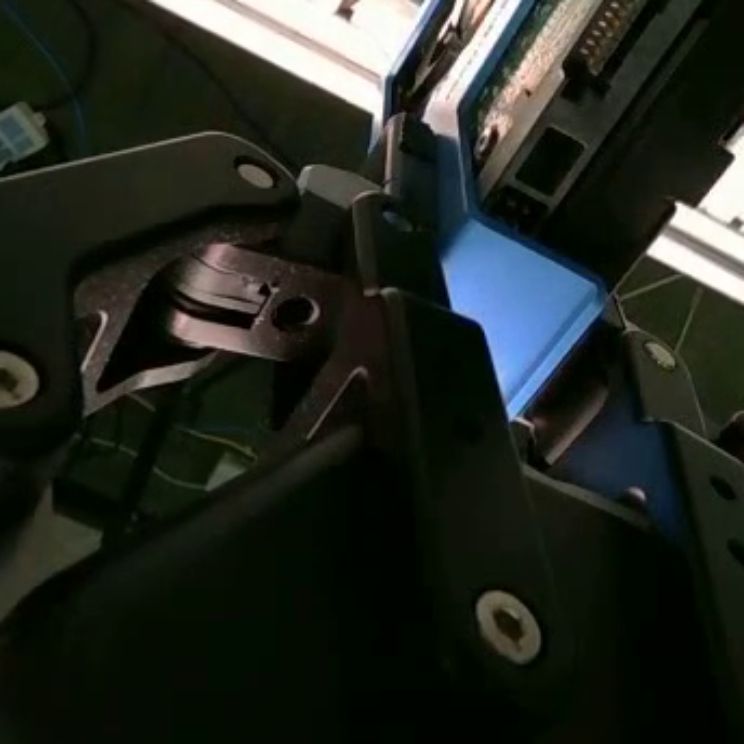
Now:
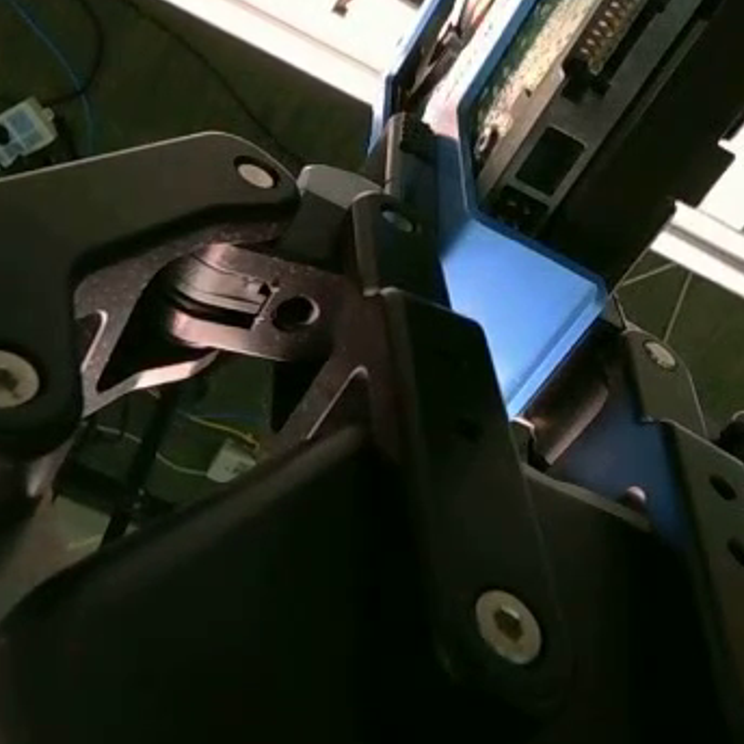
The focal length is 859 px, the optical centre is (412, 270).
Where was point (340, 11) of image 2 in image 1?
[344, 14]
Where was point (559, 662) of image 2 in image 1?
on the gripper
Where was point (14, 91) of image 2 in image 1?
[3, 96]
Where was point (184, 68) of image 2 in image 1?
[180, 72]
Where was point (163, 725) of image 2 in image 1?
on the gripper
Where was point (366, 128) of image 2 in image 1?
[365, 132]
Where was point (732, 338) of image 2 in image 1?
out of view
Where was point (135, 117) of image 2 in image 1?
[129, 123]
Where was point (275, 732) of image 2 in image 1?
on the gripper
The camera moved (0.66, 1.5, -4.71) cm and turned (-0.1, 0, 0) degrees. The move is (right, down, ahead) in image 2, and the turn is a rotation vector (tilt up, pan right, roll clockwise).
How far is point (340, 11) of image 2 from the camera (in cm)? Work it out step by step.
Match in image 1: (344, 14)
Lens distortion: small
Corrected for the turn = (344, 14) rotated by (0.1, 0, 0) degrees = (344, 12)
Disparity in x = 344 − 340 = 4 px, too small to triangulate
Depth by eye ≈ 46.3 cm
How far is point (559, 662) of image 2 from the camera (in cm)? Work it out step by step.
Match in image 1: it moves with the camera, so can't triangulate
Depth by eye ≈ 6.6 cm
